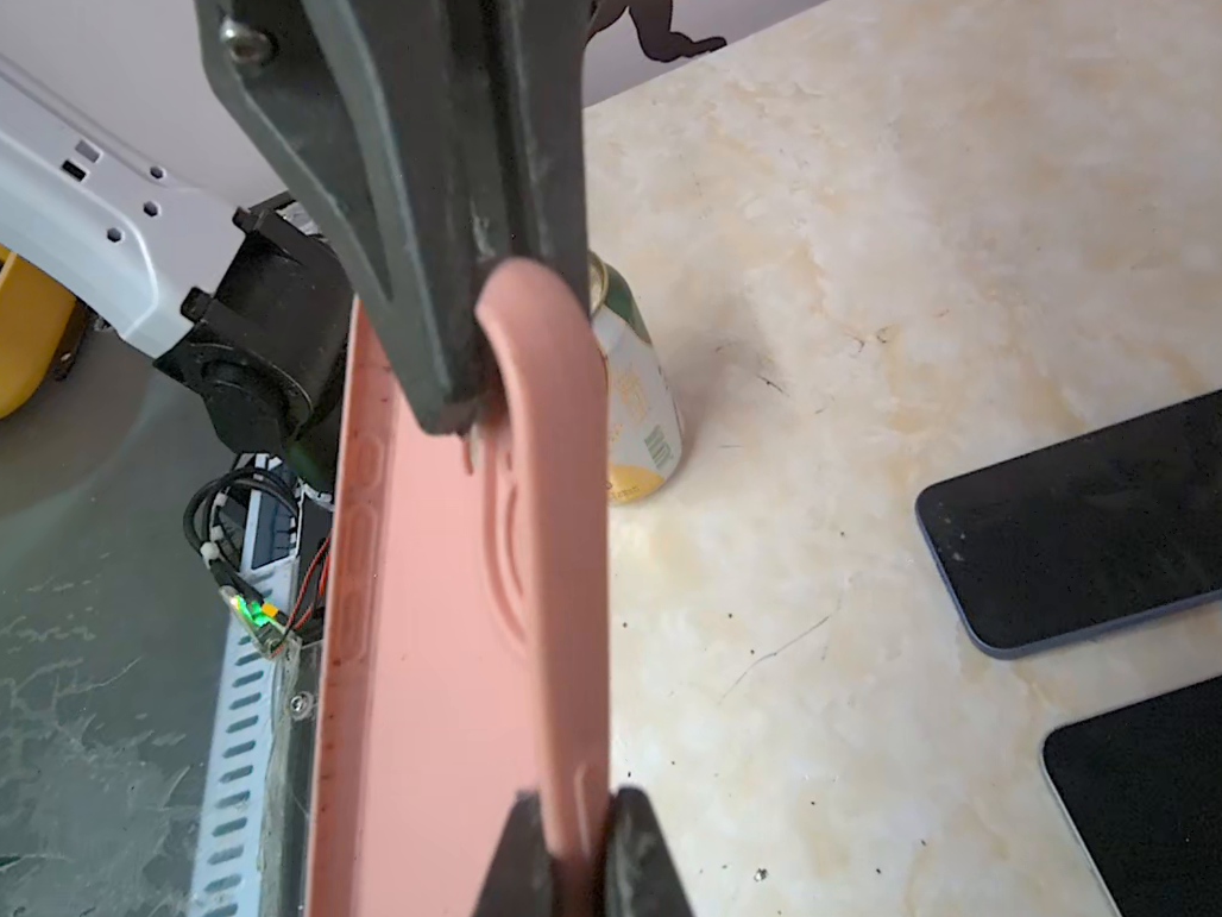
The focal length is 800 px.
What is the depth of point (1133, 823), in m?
0.254
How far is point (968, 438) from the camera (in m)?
0.354
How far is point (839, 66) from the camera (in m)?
0.533
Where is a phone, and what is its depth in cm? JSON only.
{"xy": [1217, 495], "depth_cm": 29.7}
